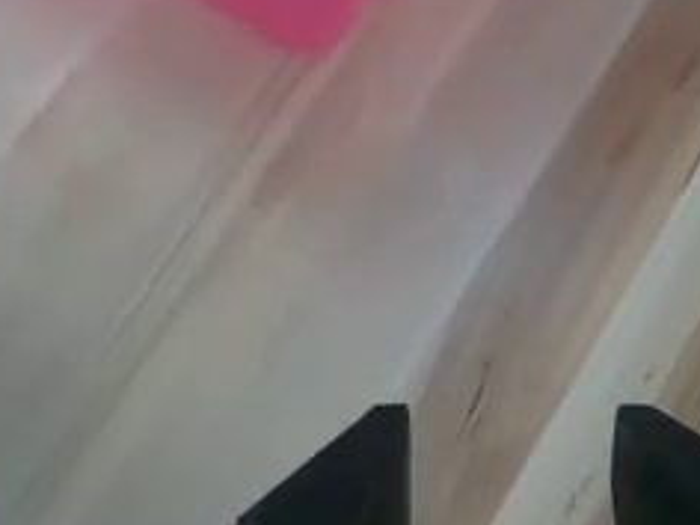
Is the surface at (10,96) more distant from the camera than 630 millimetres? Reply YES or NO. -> NO
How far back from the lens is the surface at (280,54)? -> 309 millimetres
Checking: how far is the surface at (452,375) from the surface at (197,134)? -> 107 millimetres
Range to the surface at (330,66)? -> 310 millimetres
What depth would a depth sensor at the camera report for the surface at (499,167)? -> 309 millimetres
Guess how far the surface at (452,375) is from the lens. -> 291 millimetres
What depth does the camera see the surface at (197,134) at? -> 300 millimetres
